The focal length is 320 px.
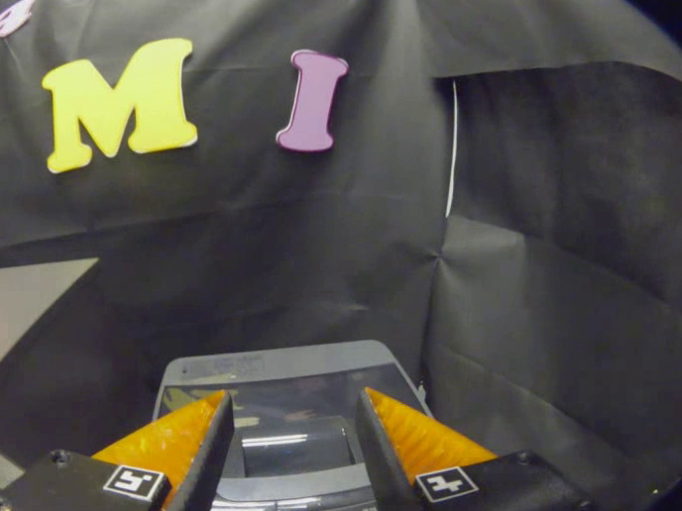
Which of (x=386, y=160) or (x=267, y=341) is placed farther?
(x=267, y=341)

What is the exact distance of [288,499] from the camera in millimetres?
205

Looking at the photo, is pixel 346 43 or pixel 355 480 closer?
pixel 355 480

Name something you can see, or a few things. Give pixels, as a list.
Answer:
- washing machine (275, 361)

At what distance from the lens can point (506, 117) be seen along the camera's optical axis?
56.8 centimetres

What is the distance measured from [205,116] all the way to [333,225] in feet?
1.457

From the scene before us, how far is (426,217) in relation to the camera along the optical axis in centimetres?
76.5

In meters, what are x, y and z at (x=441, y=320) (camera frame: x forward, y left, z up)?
(0.805, -0.271, -0.193)

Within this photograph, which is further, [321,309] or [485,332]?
[321,309]

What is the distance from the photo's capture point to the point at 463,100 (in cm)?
64.8

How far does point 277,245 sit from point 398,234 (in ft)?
1.022

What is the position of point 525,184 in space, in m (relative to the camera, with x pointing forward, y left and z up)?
(0.572, -0.392, 0.173)

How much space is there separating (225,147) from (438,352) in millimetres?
802

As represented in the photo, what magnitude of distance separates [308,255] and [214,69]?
58.9 cm

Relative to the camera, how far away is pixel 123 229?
62.7 centimetres

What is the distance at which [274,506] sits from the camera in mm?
197

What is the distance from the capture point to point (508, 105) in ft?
1.815

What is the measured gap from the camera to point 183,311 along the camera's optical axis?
2.543ft
